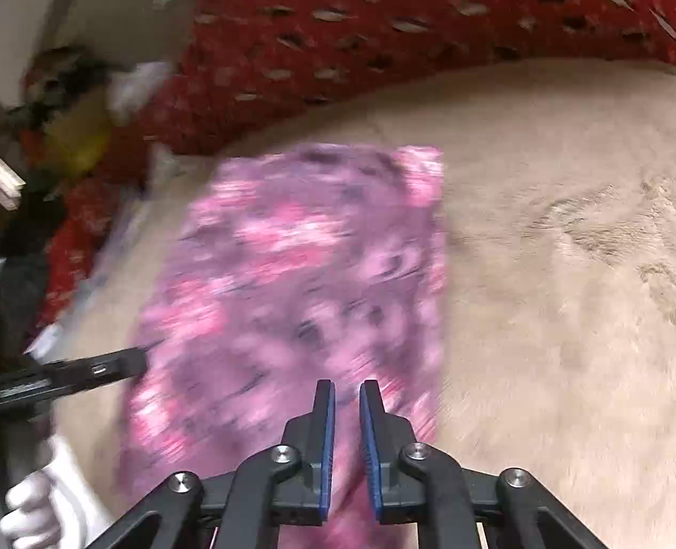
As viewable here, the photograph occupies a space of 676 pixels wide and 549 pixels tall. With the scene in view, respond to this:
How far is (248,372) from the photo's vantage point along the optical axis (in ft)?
0.488

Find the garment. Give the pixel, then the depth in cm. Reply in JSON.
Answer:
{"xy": [301, 286], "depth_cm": 16.3}

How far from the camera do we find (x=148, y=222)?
0.511 meters

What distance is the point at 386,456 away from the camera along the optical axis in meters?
0.075

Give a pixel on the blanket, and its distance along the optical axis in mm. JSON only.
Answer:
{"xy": [600, 286], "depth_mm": 121}

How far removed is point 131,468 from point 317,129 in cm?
37.6

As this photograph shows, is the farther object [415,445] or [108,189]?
[108,189]

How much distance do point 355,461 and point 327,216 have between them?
126 millimetres

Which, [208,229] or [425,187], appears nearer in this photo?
[425,187]

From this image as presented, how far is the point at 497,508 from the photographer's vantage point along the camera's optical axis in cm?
5.6

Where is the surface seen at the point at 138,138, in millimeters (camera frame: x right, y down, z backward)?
(-483, -344, -644)

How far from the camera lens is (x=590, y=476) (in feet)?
0.269

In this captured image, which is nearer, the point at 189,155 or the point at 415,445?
the point at 415,445

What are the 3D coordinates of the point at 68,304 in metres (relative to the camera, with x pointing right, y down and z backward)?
(-0.691, 0.061, -0.629)

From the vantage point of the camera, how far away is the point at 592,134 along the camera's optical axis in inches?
6.62

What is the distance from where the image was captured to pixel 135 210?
670 millimetres

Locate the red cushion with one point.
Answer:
(440, 9)

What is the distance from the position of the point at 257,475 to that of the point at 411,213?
13.6 cm

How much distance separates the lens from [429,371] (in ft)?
0.433

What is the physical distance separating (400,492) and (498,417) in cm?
7.8
